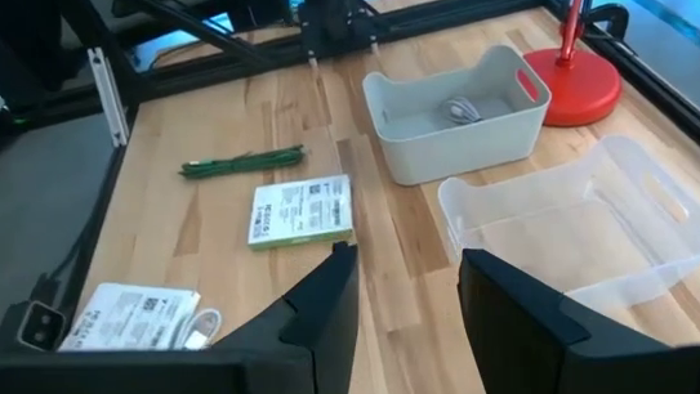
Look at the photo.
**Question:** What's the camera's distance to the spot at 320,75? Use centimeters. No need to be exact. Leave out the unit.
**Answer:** 70

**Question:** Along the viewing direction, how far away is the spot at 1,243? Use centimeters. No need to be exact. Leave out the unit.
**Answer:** 181

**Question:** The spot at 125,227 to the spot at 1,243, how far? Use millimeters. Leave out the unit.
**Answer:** 1732

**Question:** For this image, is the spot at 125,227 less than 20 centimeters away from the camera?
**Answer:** No

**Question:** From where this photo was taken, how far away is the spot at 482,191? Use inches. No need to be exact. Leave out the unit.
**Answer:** 16

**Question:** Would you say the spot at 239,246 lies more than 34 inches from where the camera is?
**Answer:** No

